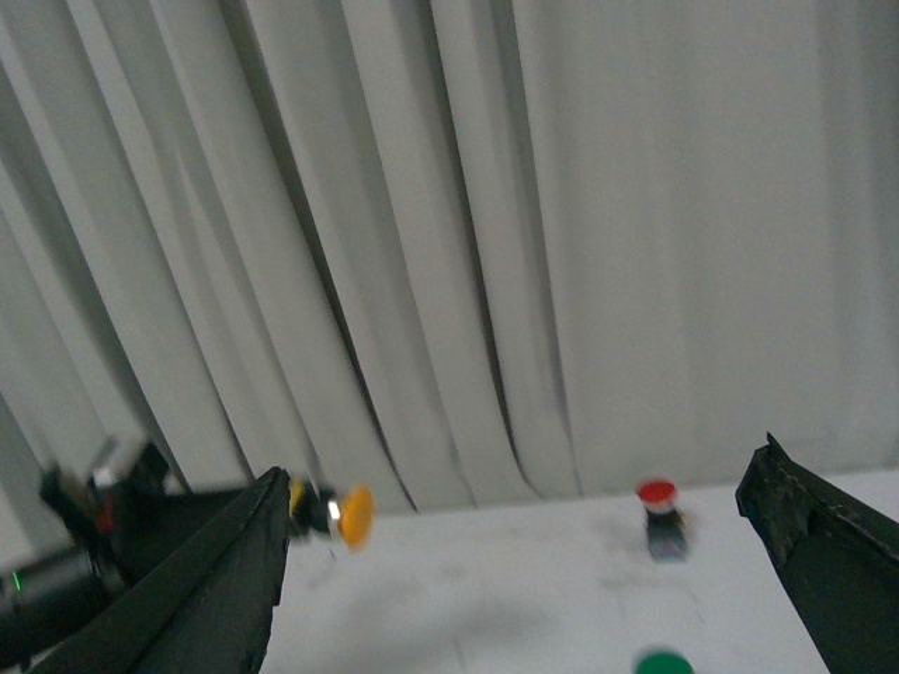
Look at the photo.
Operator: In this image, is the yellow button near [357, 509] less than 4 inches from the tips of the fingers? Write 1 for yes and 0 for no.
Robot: 0
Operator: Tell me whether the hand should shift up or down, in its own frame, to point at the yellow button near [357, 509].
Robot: down
